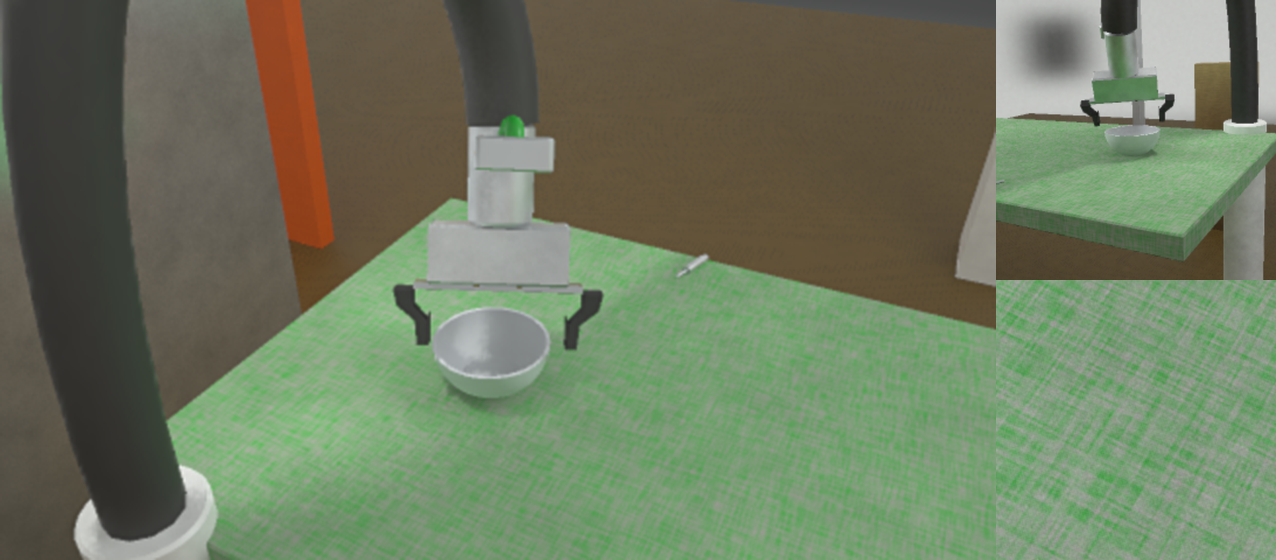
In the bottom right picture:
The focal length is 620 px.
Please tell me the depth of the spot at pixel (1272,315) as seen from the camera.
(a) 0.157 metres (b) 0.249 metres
(b)

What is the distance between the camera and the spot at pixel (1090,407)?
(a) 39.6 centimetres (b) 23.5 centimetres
(b)

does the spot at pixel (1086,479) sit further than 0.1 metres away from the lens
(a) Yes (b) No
(a)

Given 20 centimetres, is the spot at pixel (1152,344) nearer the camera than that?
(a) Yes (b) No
(b)

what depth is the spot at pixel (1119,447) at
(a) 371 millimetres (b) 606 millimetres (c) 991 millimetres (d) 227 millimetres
(d)

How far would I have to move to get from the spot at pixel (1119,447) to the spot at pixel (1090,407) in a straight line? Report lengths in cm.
2.0 centimetres.

